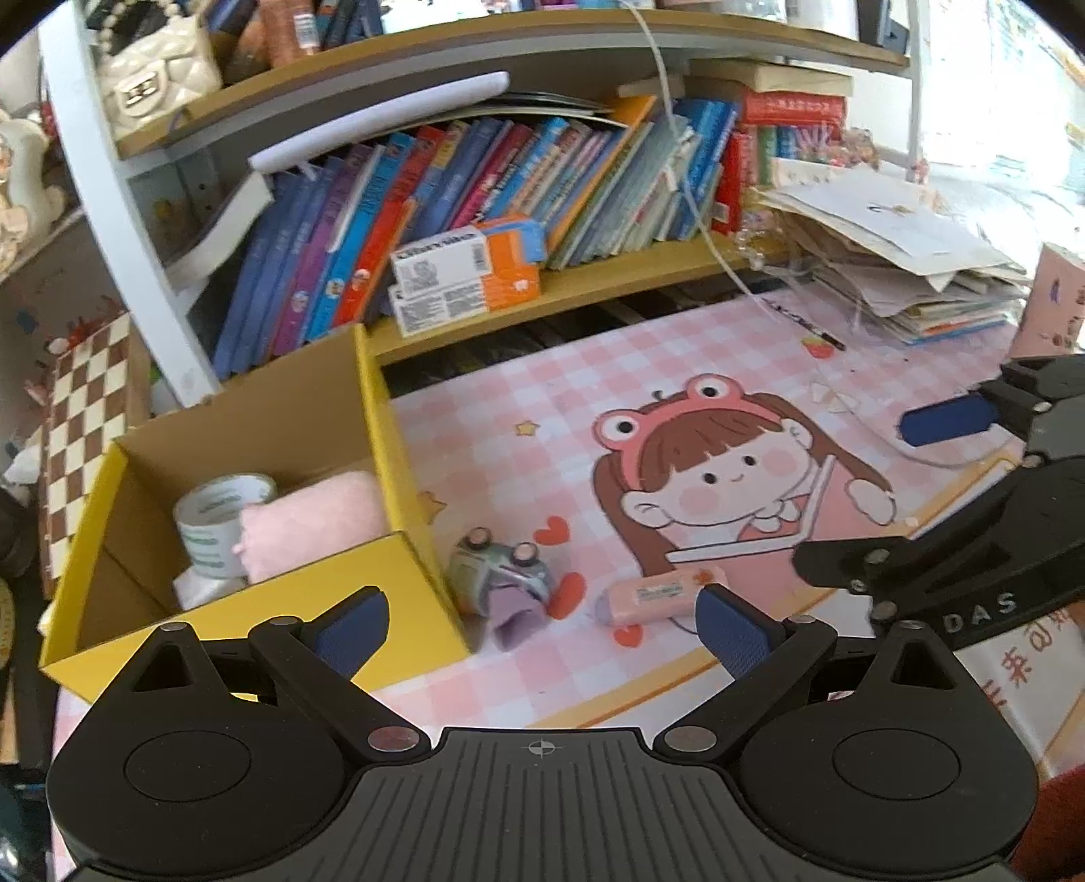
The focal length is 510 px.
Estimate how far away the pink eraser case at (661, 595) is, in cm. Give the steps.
Actual size ≈ 2.6 cm
Opposite edges: (657, 575), (666, 620)
Apparent size = √((666 - 657)² + (620 - 575)²) = 46 px
Depth = focal length × actual size / apparent size = 510 × 2.6 / 46 = 28.8 cm
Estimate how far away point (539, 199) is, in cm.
47.9
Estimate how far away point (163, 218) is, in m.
0.381
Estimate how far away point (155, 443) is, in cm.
31.5
